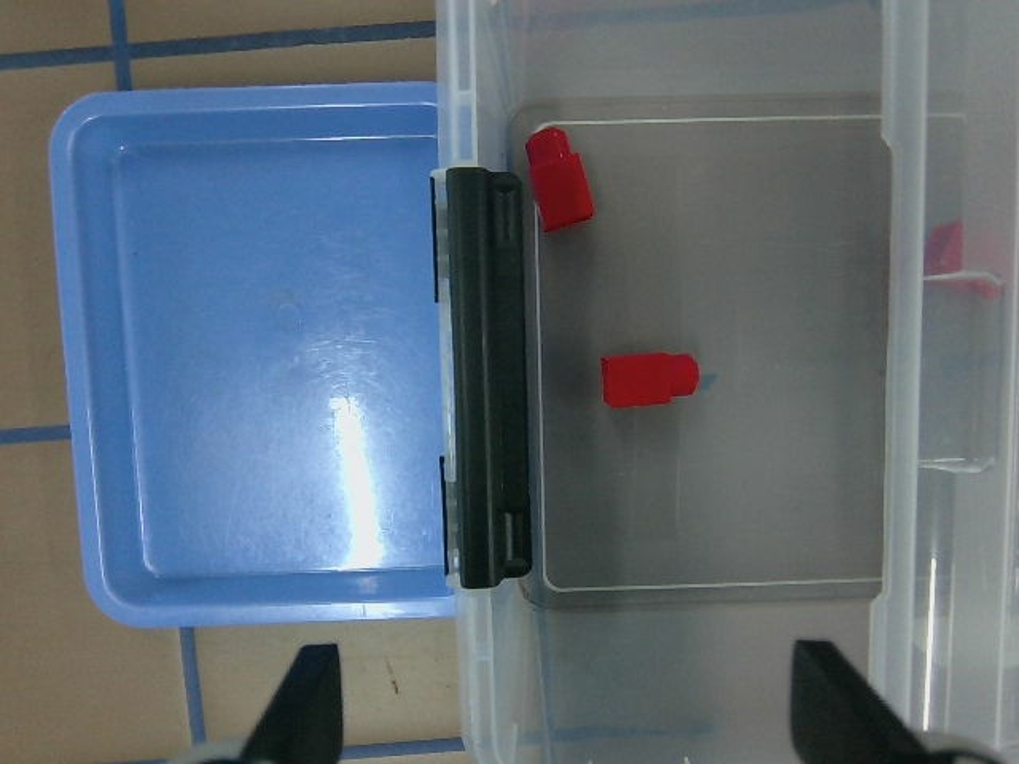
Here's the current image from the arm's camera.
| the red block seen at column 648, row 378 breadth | 1.3 inches. |
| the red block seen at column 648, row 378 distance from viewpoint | 17.5 inches. |
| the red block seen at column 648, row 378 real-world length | 2.4 inches. |
